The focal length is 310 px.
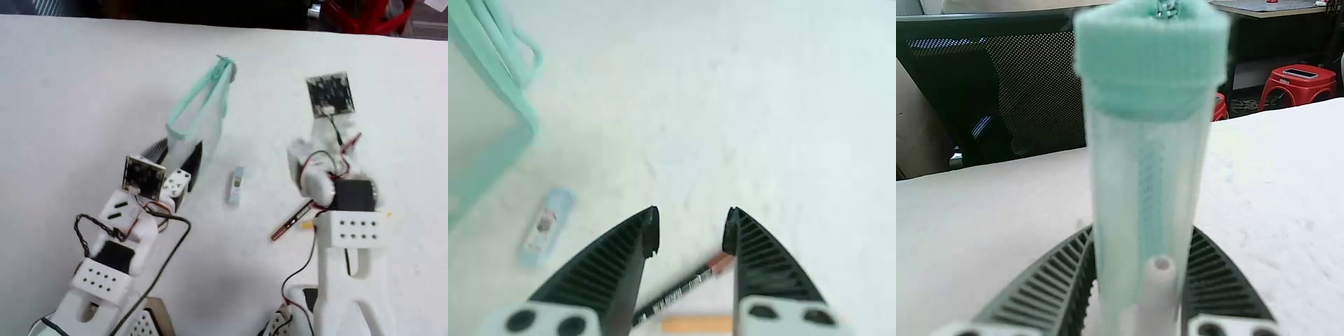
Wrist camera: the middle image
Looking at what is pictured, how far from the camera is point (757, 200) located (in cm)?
32.3

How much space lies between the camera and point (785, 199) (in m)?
0.330

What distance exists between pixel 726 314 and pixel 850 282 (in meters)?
0.130

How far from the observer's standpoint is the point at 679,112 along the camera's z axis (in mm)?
340

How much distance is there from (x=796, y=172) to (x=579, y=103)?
242 millimetres

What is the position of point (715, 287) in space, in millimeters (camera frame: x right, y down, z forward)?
(33, 107, 283)

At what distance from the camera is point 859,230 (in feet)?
1.082

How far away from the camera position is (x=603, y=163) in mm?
310

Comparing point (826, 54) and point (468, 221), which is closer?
point (468, 221)

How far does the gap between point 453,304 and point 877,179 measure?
43.0 centimetres

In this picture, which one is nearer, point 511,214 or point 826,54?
point 511,214

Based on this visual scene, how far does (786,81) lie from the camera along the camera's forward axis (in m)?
0.379

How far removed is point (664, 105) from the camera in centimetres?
34.0

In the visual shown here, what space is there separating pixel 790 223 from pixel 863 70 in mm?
238

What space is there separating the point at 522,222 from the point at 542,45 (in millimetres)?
191

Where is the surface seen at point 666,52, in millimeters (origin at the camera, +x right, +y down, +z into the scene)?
(-14, -132, 363)

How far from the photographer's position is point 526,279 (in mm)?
272

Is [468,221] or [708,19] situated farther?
[708,19]

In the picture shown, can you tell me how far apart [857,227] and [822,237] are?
0.137 feet

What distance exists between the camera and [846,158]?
0.359 metres

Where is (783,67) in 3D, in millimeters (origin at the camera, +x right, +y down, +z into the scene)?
(127, -122, 385)
